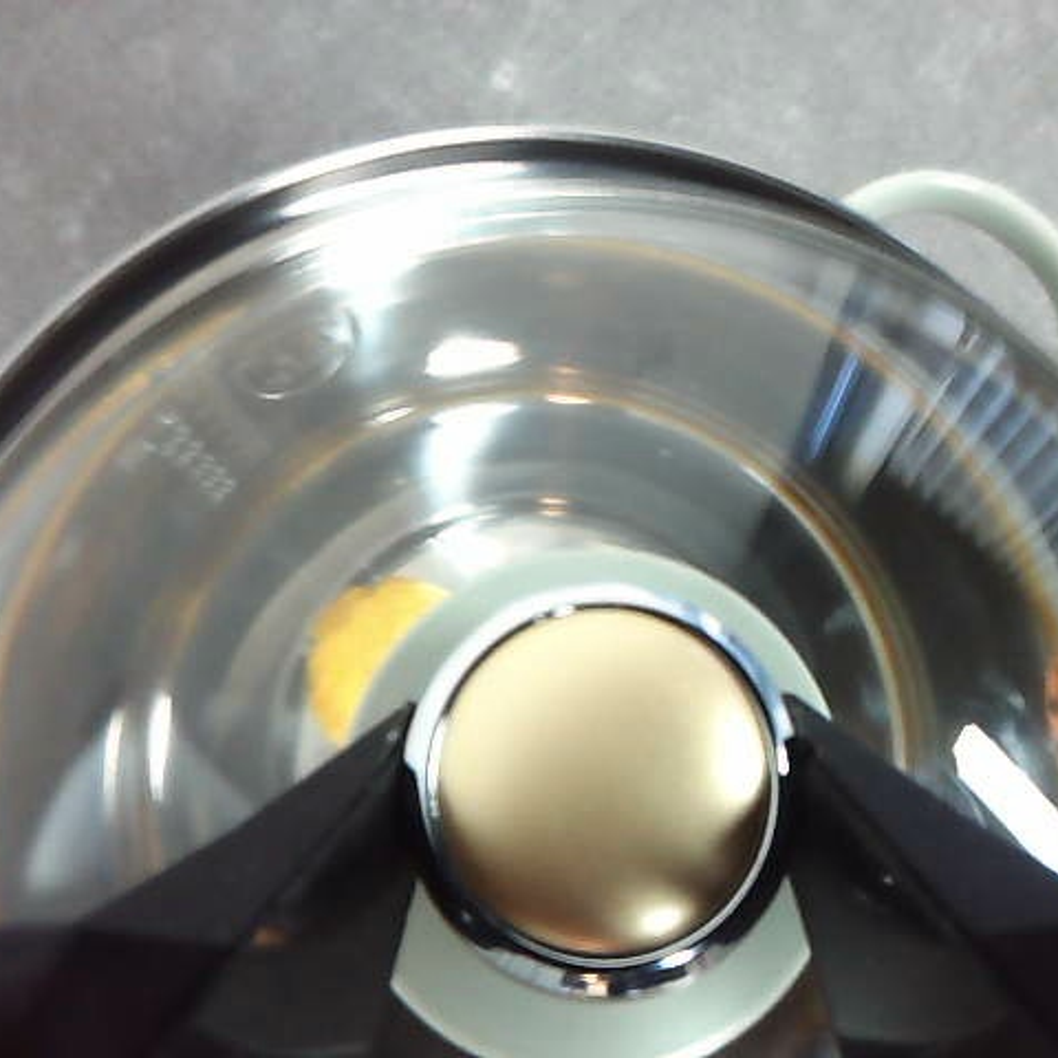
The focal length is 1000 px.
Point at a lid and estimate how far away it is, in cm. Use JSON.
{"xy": [430, 384], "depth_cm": 18.5}
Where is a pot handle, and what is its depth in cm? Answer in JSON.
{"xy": [984, 203], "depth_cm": 23.0}
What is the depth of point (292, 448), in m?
0.184
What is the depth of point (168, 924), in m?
0.078
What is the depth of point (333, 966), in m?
0.092
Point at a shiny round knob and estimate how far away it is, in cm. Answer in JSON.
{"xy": [607, 776], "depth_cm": 10.6}
